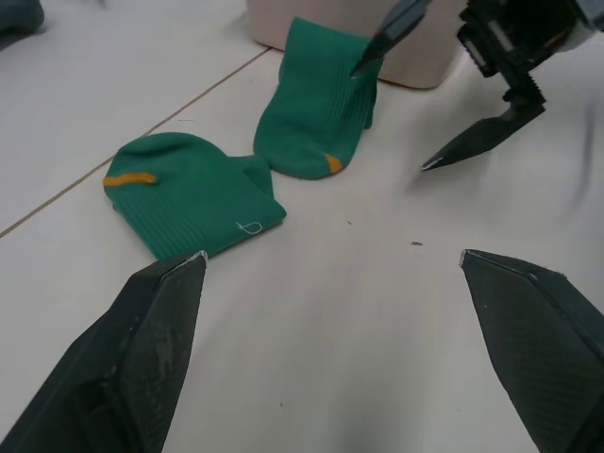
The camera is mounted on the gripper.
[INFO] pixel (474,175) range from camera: 27.3cm
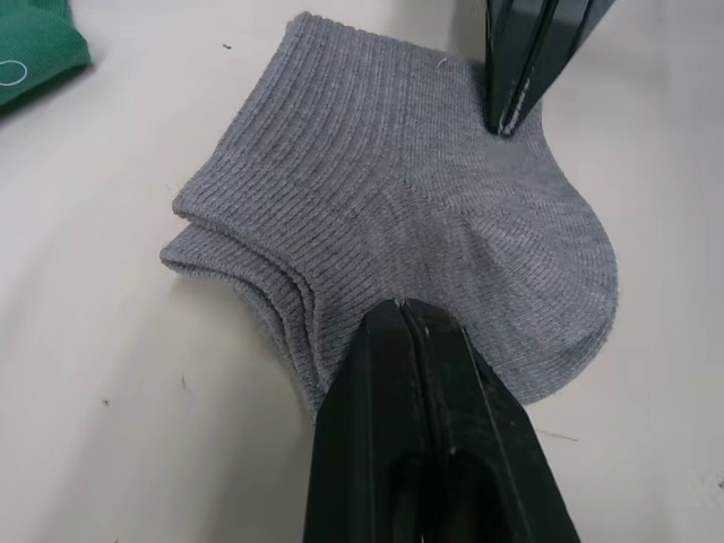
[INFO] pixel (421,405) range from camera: 6.2cm
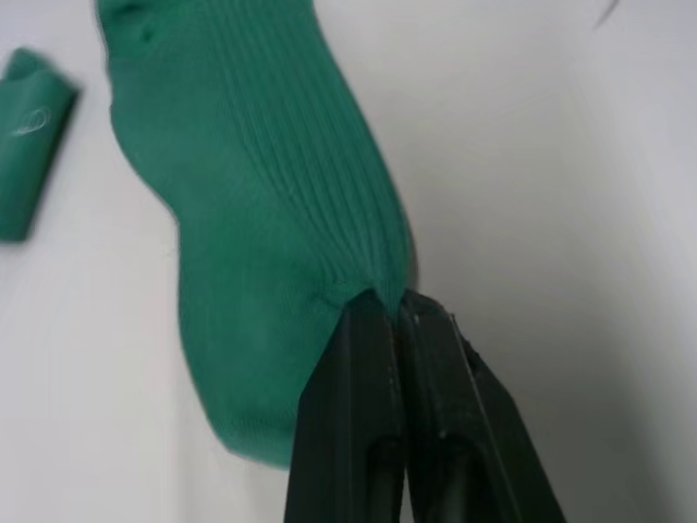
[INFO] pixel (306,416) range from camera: 6.4cm
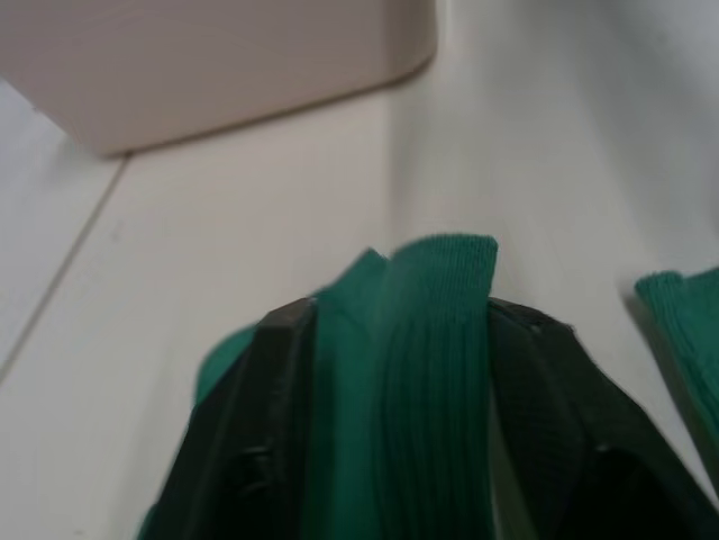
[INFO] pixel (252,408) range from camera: 6.0cm
